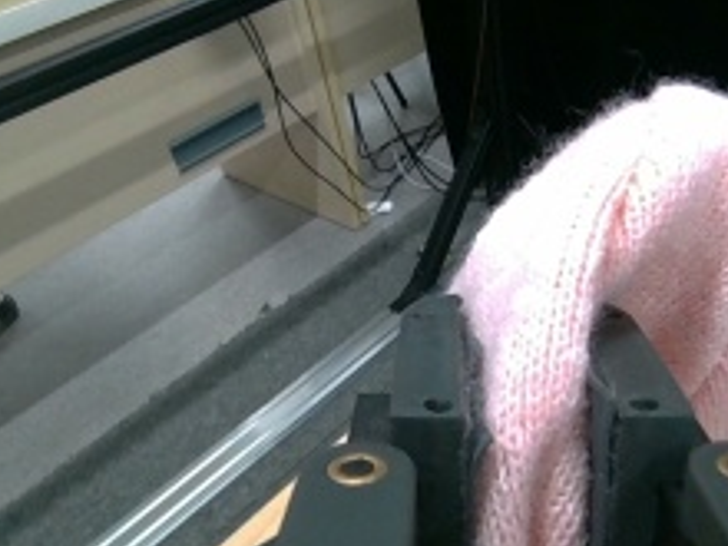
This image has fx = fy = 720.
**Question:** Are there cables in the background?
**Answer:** Yes, several dark ones.

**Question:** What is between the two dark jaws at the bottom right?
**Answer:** It is a piece of pink knitted fabric.

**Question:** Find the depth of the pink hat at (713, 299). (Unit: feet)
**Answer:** 0.4

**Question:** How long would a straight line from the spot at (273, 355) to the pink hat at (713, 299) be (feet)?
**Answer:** 4.5

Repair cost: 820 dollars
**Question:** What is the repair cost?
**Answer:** The repair cost is 820 dollars.

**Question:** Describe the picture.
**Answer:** A dark gripper holds a pink knitted item, with a metal rail, grey carpet, beige furniture and loose cables behind it.

